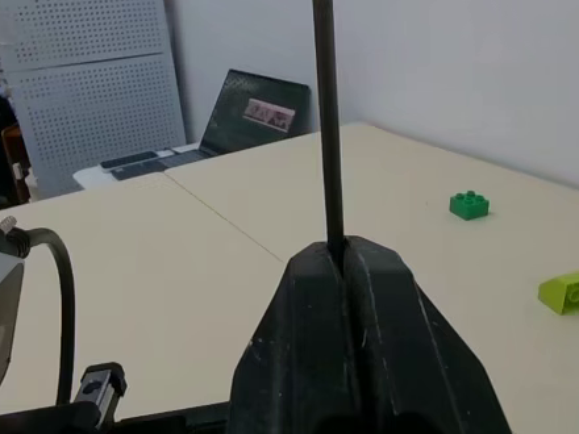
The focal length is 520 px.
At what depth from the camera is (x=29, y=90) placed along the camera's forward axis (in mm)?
1369

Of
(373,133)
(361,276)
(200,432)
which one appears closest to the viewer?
(361,276)

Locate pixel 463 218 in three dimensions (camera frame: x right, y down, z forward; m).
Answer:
(0.200, 0.002, 0.596)

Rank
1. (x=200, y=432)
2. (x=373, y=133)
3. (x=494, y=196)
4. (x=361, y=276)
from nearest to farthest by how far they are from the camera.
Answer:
(x=361, y=276)
(x=200, y=432)
(x=494, y=196)
(x=373, y=133)

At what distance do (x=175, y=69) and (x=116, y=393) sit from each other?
1.468 metres

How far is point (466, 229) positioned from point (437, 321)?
20.95 inches

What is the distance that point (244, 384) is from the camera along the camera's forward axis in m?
0.065

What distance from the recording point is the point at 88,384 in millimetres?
180

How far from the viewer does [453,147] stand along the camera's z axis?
813 millimetres

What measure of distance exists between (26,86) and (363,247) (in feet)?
4.938

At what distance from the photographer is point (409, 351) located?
0.065 m

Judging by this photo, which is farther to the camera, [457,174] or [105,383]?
[457,174]

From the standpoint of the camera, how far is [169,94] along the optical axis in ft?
5.008

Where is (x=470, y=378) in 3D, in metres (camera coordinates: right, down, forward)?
(0.022, 0.020, 0.064)

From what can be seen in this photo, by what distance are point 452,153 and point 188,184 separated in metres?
0.398

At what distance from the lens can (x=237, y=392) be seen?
0.064m

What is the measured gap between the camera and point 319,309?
7.1 centimetres

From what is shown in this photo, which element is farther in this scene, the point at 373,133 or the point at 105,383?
the point at 373,133

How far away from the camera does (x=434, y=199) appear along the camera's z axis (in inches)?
25.53

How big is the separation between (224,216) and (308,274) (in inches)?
22.25

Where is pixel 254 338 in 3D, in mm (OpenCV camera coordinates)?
(-5, 17, 72)
